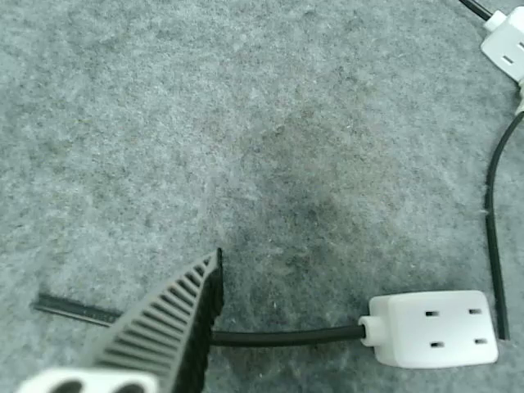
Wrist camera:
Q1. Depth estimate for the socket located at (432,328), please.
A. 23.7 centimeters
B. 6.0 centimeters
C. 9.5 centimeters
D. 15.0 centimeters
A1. D

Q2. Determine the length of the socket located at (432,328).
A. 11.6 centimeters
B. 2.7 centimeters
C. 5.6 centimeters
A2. C

